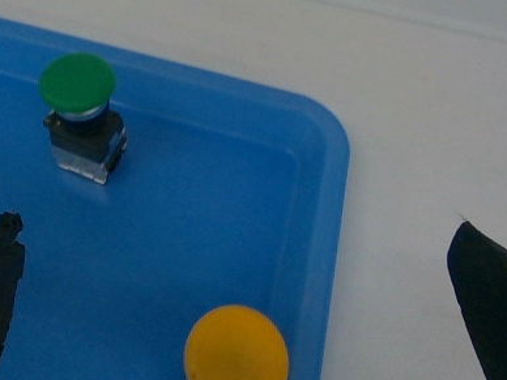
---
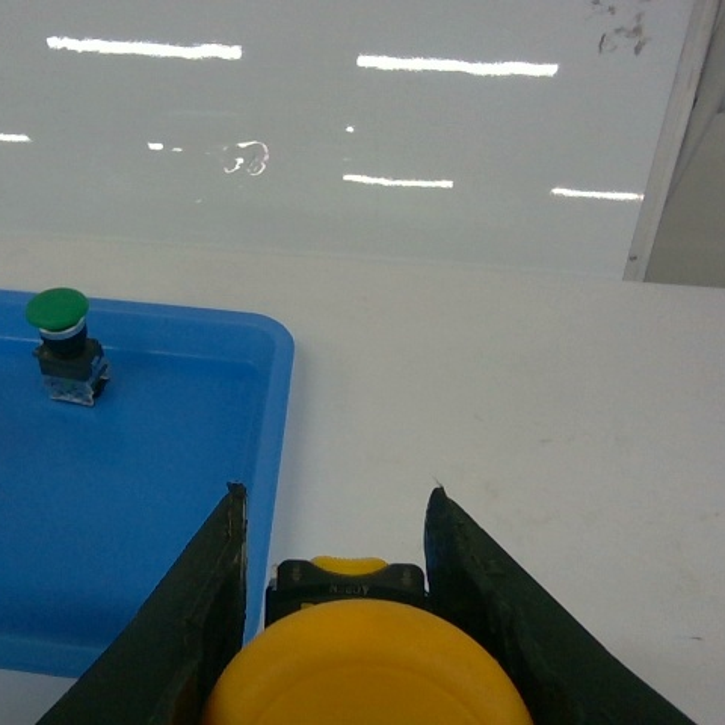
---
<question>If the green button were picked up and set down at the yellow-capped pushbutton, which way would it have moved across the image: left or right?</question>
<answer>Right</answer>
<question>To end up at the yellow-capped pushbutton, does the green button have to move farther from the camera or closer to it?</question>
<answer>Closer</answer>
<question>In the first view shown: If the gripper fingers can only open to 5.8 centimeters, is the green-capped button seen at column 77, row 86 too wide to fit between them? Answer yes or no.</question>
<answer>No</answer>
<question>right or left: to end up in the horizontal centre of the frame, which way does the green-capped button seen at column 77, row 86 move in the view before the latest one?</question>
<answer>Right</answer>
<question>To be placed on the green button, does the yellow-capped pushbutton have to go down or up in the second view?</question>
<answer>Up</answer>
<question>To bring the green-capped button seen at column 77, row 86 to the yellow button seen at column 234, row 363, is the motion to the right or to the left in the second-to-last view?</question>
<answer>Right</answer>
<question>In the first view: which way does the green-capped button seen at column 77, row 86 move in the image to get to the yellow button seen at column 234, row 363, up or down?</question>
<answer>Down</answer>
